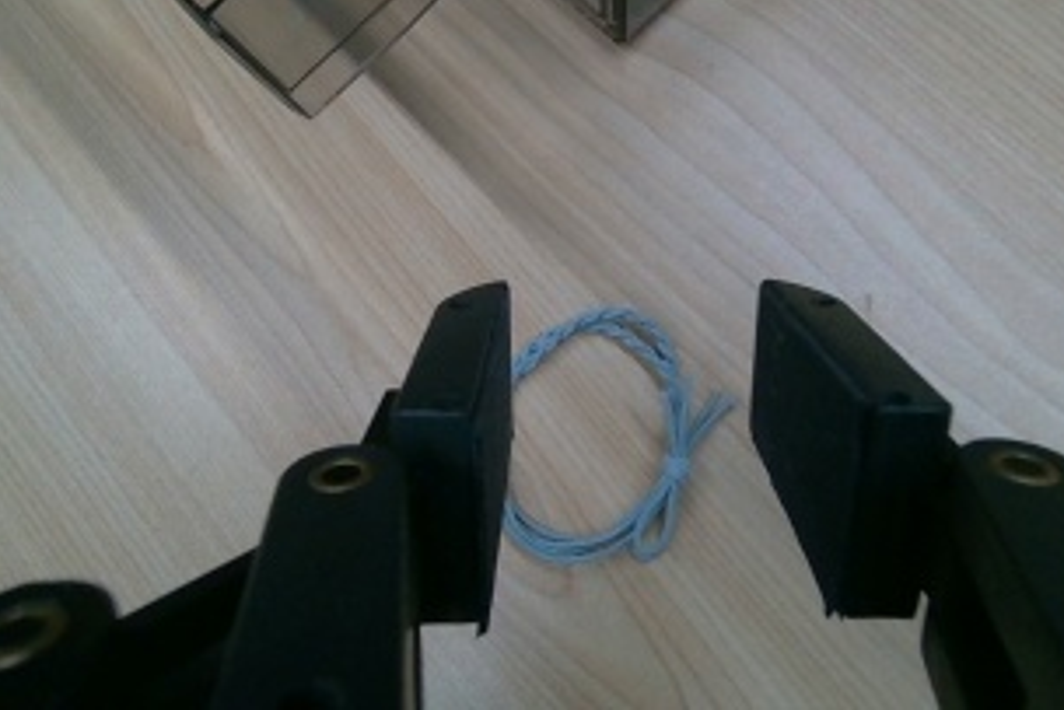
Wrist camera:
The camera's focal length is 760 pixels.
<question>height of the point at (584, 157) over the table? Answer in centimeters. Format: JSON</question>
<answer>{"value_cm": 0.0}</answer>
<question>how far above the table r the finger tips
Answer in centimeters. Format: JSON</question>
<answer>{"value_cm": 8.0}</answer>
